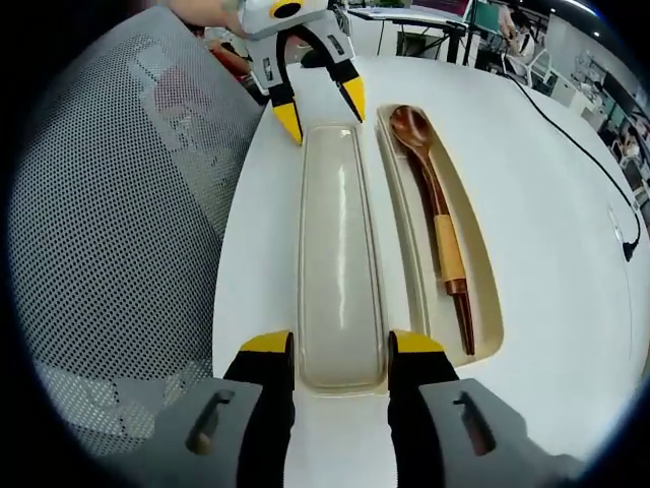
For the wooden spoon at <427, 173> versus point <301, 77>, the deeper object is point <301, 77>.
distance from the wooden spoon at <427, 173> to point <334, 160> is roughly 84 millimetres
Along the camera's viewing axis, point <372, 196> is 169 millimetres out.
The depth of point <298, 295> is 137 millimetres.
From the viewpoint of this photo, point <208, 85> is 177 millimetres away.
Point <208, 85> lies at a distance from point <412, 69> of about 365 millimetres.
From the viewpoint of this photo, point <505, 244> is 139 millimetres away.
